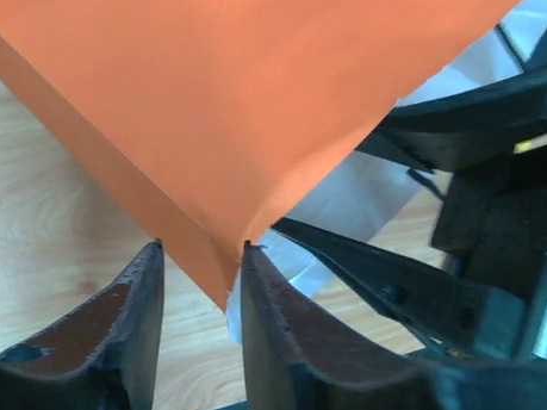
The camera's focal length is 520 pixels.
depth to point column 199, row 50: 0.190 metres
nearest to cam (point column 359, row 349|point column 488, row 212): point column 359, row 349
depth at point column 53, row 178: 0.354 metres
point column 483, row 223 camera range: 0.213 metres
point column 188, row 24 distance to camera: 0.195 metres
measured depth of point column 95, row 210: 0.368 metres
